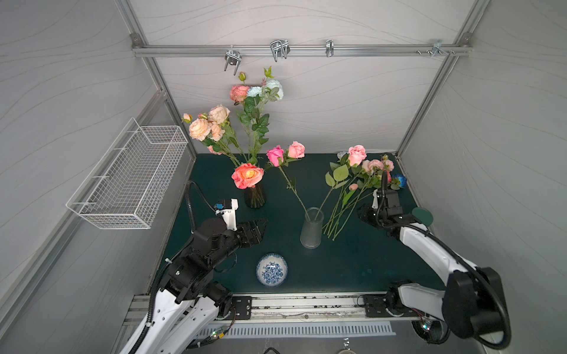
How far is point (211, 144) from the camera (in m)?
0.76
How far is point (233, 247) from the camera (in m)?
0.58
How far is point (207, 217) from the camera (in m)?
0.58
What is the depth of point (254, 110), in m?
0.81
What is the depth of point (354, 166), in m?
0.64
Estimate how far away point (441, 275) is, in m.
0.49
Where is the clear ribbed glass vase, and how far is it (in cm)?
(311, 230), 85.6 cm
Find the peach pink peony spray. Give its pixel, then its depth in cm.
(211, 127), 72.1 cm
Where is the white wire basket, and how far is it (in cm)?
(147, 155), 78.8 cm
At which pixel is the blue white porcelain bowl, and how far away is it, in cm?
(272, 269), 82.8 cm
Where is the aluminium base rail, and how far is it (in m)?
(265, 307), 0.763 m
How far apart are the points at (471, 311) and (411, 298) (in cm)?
22.3
